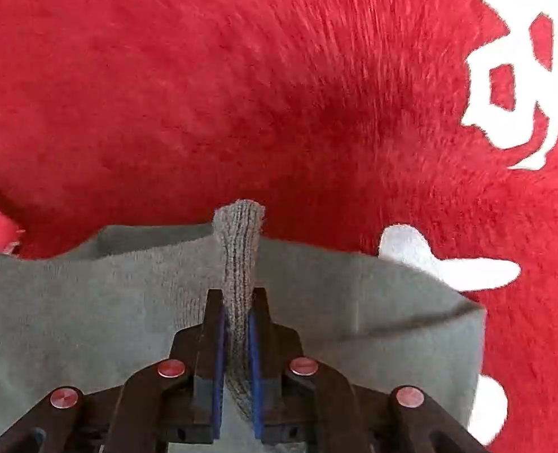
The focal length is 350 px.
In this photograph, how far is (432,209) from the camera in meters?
0.261

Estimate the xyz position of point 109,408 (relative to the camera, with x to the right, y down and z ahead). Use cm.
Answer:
(-3.7, 4.2, 6.5)

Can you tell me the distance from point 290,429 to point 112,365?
0.426 feet

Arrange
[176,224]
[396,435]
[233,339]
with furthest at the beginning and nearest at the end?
[176,224], [233,339], [396,435]

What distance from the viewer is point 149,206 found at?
0.300 m

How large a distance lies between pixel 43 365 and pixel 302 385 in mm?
158

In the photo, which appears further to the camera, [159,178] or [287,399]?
[159,178]

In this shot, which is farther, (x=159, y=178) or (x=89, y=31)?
(x=159, y=178)

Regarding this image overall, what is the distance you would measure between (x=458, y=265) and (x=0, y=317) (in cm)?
31.7

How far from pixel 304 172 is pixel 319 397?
19.8 cm

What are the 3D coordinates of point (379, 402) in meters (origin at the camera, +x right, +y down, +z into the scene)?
(0.024, 0.040, 0.071)

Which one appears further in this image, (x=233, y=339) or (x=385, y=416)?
(x=233, y=339)

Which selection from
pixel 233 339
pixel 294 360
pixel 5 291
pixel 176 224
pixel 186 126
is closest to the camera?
pixel 294 360

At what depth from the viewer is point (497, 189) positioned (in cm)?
24.2

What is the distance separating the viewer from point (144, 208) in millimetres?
304

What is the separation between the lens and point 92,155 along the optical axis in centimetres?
25.0

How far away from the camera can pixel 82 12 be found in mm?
148

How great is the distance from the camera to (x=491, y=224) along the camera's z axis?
0.822 feet

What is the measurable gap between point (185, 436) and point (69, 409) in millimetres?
26

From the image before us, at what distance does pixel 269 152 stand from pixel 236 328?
0.496 ft

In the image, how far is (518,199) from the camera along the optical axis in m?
0.242

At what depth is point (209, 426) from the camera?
0.065 metres

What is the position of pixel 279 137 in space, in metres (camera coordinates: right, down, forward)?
(0.001, -0.059, 0.225)
